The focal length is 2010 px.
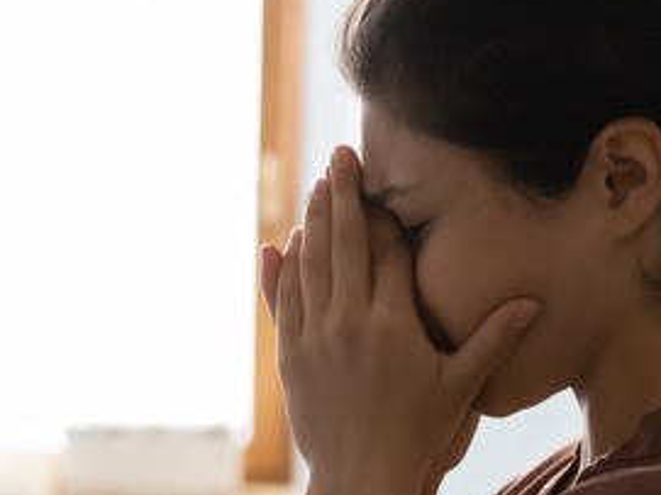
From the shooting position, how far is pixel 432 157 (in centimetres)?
103

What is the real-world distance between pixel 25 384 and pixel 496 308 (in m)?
3.25

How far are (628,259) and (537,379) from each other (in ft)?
0.27

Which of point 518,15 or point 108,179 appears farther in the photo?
point 108,179

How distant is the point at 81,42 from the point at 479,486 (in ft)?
4.88

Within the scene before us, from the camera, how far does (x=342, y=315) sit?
1.07m

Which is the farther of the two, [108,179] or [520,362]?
[108,179]

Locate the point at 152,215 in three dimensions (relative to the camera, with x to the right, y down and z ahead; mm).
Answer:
(-364, -64, 4225)

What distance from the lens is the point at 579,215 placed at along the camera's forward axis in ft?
3.31

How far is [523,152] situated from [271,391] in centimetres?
324

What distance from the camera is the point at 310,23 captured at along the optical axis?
4.14 m

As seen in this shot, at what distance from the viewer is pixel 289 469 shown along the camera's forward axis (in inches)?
166

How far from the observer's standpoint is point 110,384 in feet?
13.8

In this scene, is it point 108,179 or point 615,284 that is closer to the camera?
point 615,284

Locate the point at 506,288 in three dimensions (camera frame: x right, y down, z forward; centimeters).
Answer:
(9, 2, 103)

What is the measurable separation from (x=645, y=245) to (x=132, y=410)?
10.7ft

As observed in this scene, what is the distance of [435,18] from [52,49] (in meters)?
3.30

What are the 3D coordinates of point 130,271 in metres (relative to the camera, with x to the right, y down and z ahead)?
(-0.41, 0.05, 4.23)

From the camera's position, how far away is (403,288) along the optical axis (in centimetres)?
107

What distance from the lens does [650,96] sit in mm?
987

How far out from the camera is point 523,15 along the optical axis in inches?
38.5
